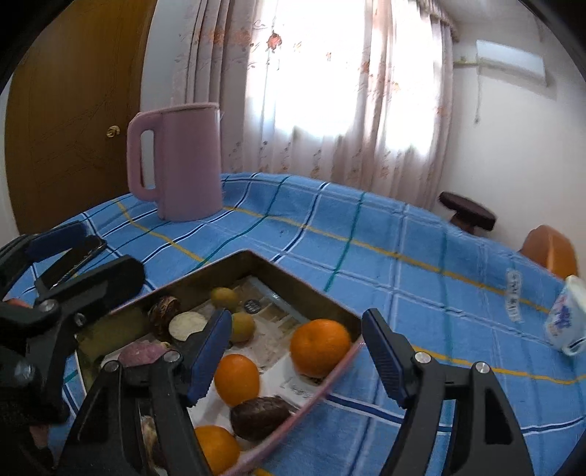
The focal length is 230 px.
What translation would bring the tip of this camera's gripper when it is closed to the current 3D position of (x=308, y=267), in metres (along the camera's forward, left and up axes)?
(0.158, -0.015, 0.016)

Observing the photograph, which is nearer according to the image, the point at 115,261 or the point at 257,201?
the point at 115,261

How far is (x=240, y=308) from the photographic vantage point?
0.708 ft

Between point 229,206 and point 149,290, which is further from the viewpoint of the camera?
point 229,206

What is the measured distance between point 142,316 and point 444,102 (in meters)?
2.563

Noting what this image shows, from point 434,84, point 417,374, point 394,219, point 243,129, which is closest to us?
point 417,374

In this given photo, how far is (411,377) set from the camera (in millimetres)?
64

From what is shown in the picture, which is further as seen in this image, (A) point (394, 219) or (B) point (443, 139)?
(B) point (443, 139)

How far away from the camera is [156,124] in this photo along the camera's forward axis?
10.94 inches

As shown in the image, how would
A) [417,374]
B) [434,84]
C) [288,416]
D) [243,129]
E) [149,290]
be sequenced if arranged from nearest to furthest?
[417,374]
[288,416]
[149,290]
[243,129]
[434,84]

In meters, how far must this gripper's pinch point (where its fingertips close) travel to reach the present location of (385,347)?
0.060

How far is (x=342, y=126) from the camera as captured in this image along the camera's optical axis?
1.179 m

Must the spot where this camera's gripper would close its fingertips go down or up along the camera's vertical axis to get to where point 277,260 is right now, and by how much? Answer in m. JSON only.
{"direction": "up", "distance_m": 0.026}

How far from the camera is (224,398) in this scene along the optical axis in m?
0.122

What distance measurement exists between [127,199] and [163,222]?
0.133m

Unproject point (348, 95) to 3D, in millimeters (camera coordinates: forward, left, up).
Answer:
(1056, -308, 917)

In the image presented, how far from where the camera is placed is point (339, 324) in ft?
0.529

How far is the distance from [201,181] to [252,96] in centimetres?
75.2

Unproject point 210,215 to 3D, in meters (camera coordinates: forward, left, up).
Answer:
(0.400, 0.161, 0.069)

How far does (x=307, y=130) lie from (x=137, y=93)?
0.899m

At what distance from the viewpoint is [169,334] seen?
0.151 metres

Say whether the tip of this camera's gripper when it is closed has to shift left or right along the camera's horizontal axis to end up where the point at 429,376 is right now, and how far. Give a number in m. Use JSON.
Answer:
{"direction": "right", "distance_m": 0.045}

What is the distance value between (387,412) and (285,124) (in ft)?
3.817

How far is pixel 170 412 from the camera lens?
0.045 m

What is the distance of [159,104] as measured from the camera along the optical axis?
649 millimetres

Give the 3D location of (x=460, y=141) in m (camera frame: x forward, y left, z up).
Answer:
(1.651, -1.711, 1.143)

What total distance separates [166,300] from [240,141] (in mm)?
940
